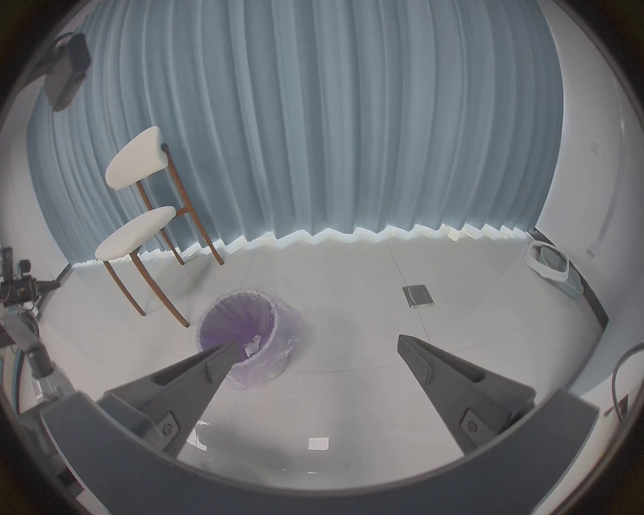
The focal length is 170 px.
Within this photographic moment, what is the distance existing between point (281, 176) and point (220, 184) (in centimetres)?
36.6

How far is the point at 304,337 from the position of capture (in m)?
0.604

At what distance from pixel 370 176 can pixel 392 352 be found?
2.559 ft

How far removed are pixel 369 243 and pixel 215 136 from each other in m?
0.997

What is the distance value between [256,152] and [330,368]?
0.948m

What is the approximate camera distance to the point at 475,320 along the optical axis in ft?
1.814

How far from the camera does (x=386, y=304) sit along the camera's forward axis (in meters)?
0.683

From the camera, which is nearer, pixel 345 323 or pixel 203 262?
pixel 345 323

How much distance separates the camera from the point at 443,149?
0.668m

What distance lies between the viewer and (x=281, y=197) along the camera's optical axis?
0.916m

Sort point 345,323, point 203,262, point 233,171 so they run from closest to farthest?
point 345,323 < point 233,171 < point 203,262

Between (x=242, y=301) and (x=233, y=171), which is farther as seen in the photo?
(x=233, y=171)

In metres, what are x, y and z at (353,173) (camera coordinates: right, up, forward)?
(0.157, 0.408, 0.781)

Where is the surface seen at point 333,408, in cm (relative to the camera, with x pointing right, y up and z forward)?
(3.5, -44.2, 40.4)

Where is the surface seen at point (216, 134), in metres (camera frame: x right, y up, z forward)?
(-0.491, 0.574, 0.630)

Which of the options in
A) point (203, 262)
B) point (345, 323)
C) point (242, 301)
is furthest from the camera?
point (203, 262)

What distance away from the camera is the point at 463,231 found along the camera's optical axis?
104.7 cm

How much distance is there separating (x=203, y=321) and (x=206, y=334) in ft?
0.118

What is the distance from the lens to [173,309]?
56.5 cm

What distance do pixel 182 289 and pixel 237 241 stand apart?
462mm

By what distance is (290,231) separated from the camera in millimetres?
1080

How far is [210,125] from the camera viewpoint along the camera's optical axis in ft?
1.956

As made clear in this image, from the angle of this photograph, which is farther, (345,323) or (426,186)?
(426,186)
